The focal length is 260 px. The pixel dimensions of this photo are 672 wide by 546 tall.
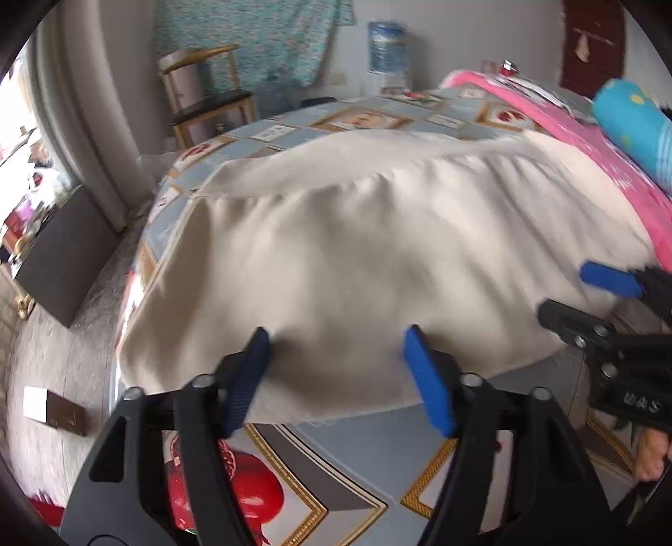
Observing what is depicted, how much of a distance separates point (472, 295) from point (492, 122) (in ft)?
1.416

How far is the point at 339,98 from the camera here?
5.209ft

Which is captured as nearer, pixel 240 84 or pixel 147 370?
pixel 147 370

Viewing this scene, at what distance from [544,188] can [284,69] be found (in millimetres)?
1782

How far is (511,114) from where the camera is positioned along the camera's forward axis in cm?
37.2

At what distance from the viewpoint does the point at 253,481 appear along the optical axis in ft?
0.300

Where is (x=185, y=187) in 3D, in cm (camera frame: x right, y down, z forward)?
(-21.8, -11.3, 30.9)

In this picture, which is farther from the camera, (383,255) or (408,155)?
(408,155)

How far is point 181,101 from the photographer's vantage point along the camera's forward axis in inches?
43.16

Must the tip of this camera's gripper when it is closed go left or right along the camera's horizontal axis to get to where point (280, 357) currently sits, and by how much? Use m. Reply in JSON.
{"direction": "left", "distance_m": 0.029}

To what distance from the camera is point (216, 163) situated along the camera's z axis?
0.343 meters

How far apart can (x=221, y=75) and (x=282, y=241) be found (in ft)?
5.887

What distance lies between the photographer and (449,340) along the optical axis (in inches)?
4.79

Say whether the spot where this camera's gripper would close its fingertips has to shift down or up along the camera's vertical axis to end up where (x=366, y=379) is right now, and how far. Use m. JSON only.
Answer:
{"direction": "down", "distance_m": 0.020}

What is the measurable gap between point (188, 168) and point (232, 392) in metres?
0.409

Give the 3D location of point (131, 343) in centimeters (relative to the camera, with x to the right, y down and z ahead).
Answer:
(-12.0, 4.4, 10.9)

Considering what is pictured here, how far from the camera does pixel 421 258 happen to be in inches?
6.15

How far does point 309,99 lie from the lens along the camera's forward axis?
1.437 metres

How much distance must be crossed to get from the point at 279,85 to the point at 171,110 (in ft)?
2.462

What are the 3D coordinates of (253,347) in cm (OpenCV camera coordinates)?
(-3.5, 3.3, 9.7)

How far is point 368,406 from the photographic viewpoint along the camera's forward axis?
0.360 ft

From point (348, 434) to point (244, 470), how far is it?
0.192ft

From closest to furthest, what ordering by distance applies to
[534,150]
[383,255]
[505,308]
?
[505,308] < [383,255] < [534,150]

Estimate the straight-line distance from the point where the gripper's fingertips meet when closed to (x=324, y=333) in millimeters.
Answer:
7

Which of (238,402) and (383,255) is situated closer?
(238,402)

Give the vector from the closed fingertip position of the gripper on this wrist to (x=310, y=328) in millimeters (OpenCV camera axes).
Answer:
(-14, -2, 3)

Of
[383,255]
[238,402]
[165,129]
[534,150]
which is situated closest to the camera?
[238,402]
